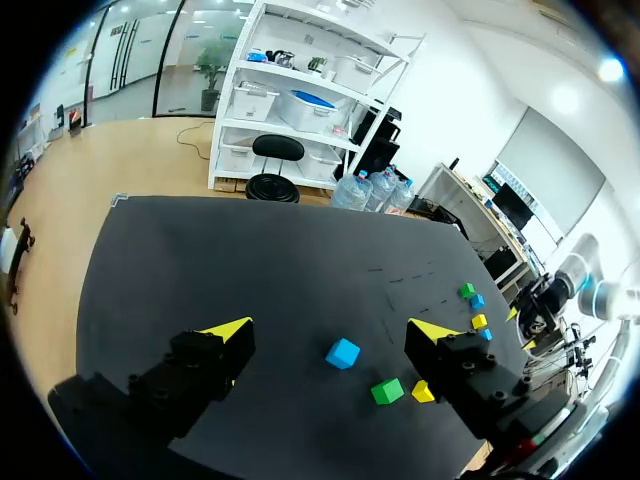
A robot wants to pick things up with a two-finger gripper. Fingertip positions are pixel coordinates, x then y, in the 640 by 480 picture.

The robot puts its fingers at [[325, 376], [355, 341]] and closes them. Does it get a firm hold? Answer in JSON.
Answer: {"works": true}

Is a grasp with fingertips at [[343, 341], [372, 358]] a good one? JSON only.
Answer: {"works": false, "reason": "finger_hits_object"}

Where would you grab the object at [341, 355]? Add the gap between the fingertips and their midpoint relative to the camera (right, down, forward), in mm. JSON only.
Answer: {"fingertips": [[322, 345], [354, 365]], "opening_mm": 54, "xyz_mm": [13, 155, 264]}

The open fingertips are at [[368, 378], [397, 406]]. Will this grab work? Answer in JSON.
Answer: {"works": true}

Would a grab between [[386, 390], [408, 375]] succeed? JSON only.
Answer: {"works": false, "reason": "finger_hits_object"}

